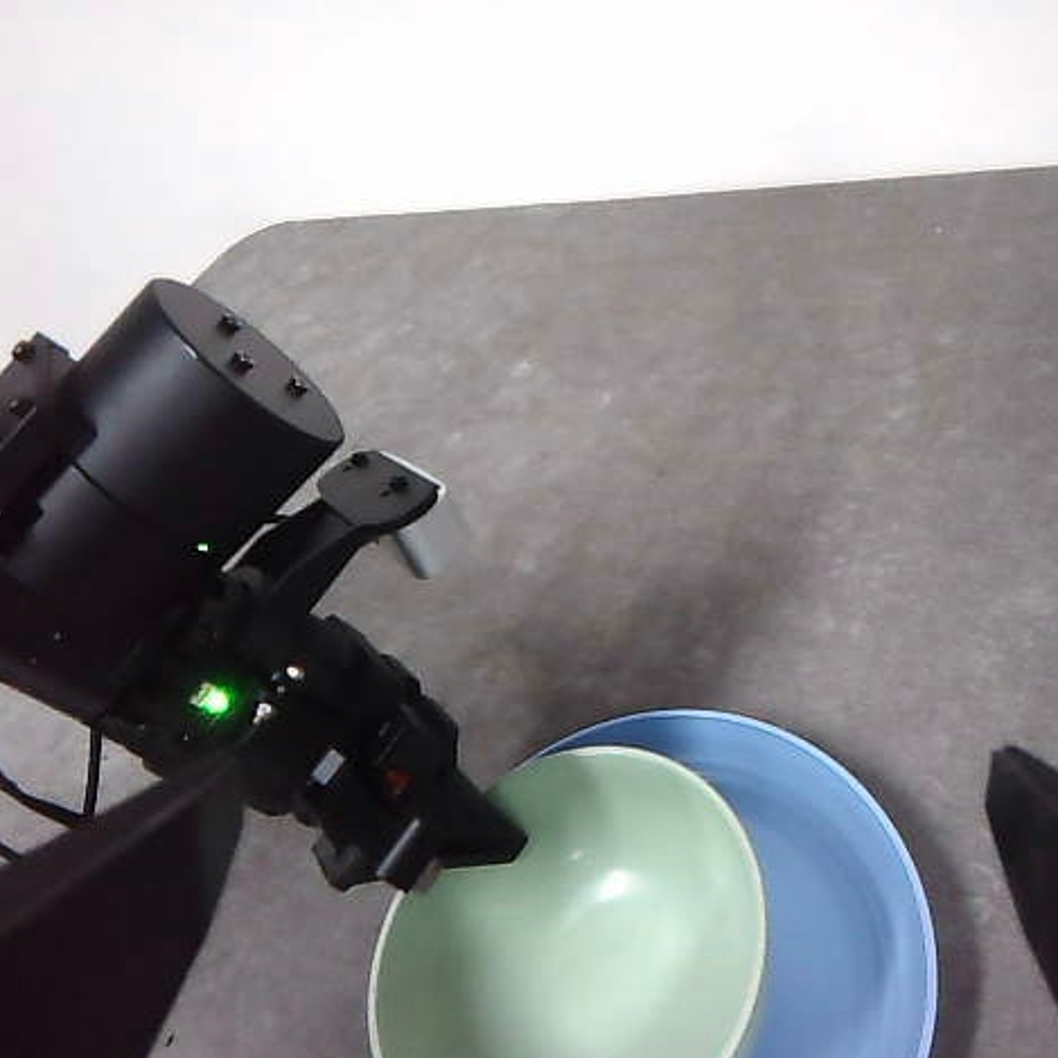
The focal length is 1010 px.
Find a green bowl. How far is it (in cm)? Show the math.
Location: (603, 957)
Endpoints: (389, 914), (763, 914)
Size in the image = 763 − 389 = 374 px
Physical size ≈ 12.7 cm
Depth = focal length × physical size / size in the image = 1010 × 12.7 / 374 = 34.3 cm
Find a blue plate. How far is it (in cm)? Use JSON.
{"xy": [849, 1009], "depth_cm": 34.4}
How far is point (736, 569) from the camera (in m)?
0.499
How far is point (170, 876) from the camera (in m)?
0.105
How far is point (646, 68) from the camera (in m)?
0.716
